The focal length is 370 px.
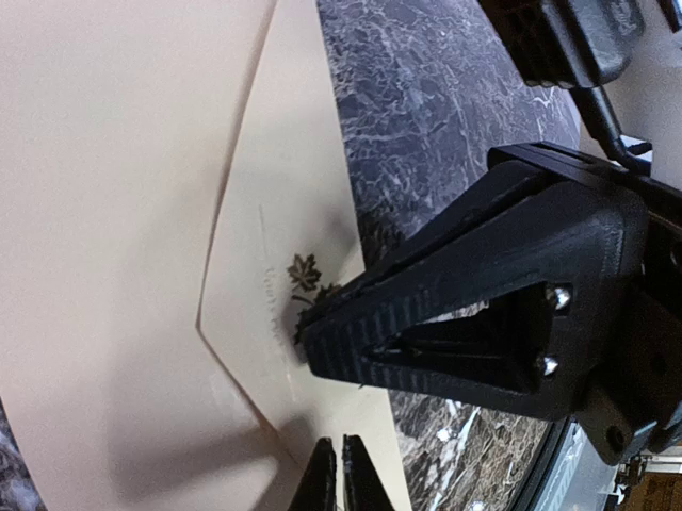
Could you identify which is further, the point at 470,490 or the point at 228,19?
the point at 470,490

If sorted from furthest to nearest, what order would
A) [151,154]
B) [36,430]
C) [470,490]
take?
[470,490], [151,154], [36,430]

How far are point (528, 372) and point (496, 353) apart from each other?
0.039ft

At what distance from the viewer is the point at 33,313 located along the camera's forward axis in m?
0.060

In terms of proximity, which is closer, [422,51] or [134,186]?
[134,186]

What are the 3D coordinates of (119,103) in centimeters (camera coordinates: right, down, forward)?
(-5.3, -3.8, 7.6)

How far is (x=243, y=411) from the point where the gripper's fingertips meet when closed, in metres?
0.029

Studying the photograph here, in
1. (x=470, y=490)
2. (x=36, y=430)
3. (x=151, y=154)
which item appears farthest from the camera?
(x=470, y=490)

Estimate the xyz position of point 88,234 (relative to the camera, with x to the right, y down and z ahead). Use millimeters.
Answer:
(-54, -5, 69)

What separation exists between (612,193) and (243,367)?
9.8 centimetres

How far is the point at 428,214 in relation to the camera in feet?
0.494

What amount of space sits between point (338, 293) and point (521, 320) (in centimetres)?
5.1

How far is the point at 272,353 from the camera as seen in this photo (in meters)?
0.094

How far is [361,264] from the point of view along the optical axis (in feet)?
0.393

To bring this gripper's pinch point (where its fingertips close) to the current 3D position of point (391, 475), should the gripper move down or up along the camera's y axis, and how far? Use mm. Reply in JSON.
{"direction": "down", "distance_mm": 25}

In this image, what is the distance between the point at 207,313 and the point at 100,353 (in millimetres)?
28

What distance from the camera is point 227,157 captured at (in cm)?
9.3

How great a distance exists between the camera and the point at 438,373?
89 mm

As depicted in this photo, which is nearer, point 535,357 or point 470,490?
point 535,357

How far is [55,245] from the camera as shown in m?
0.064

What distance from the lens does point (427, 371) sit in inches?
3.52

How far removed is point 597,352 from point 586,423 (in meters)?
0.024

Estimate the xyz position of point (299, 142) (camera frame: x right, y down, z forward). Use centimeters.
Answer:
(-1.0, -3.5, 10.9)

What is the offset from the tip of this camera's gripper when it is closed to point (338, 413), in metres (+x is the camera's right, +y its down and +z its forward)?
(0.000, -0.006, 0.013)

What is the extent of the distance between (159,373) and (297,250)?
0.050 m

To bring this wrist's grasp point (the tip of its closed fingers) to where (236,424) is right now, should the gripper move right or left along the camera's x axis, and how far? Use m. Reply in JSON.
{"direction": "left", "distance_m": 0.027}

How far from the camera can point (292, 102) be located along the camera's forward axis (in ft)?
0.357
